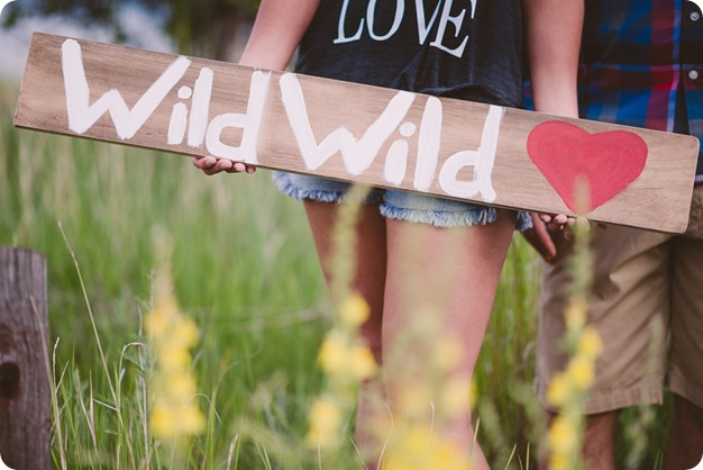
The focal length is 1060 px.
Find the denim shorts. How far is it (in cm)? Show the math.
Location: (396, 202)
Edge pixels: (275, 182), (531, 225)
Span in pixels = √((531 - 275)² + (225 - 182)²) = 260 px
Physical span ≈ 37.3 cm
Distance from the camera = focal length × physical span / span in pixels = 1060 × 37.3 / 260 = 152.1 cm
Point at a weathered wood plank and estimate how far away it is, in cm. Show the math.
Location: (357, 129)
Edge pixels: (26, 79), (688, 186)
Span in pixels = √((688 - 26)² + (186 - 79)²) = 671 px
Physical span ≈ 97.8 cm
Distance from the camera = focal length × physical span / span in pixels = 1060 × 97.8 / 671 = 154.5 cm
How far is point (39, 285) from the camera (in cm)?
161.3
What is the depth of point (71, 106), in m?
1.57
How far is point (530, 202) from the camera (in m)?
1.53
